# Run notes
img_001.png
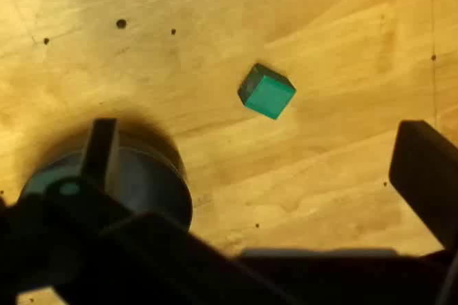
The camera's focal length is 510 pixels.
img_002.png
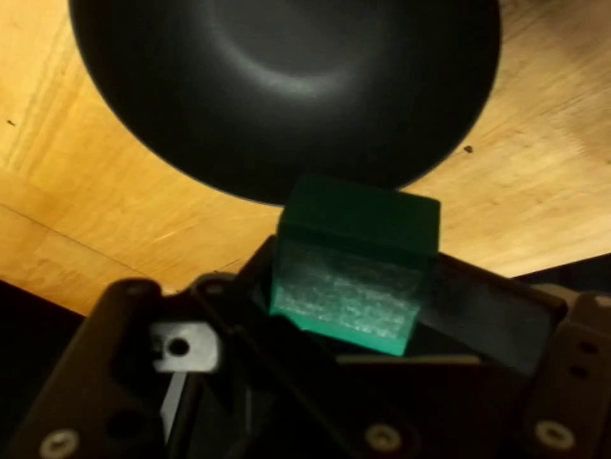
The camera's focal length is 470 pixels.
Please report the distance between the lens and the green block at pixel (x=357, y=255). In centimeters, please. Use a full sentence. The distance between the lens and the green block at pixel (x=357, y=255) is 12.2 centimeters.
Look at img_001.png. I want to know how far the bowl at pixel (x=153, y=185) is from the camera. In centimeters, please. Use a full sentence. Looking through the camera, the bowl at pixel (x=153, y=185) is about 50.4 centimeters away.
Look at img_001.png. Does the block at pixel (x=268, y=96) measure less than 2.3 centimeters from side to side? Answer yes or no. no
